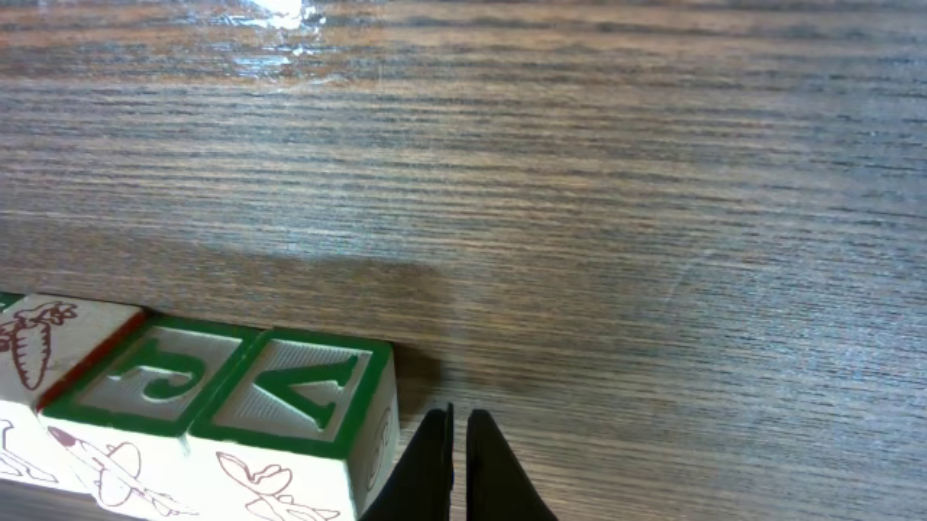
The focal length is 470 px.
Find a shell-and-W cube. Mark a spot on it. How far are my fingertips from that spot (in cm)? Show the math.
Where the fingertips would meet: pixel (458, 431), depth ≈ 9.5 cm
Shell-and-W cube: pixel (294, 431), depth ≈ 8.2 cm
Forward = object depth - fingertip depth = 8.2 - 9.5 = -1.3 cm
Right of the fingertips ≈ -2.8 cm
Down from the fingertips ≈ -0.5 cm
Straight-line distance = sqrt(forward^2 + right^2 + down^2) = sqrt((-1.3)^2 + (-2.8)^2 + (-0.5)^2) = 3.1 cm
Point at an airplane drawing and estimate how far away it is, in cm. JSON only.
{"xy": [118, 463], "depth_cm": 8.7}
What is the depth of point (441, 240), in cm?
8.5
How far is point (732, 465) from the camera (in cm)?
10.3
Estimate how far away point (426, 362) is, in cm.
10.1
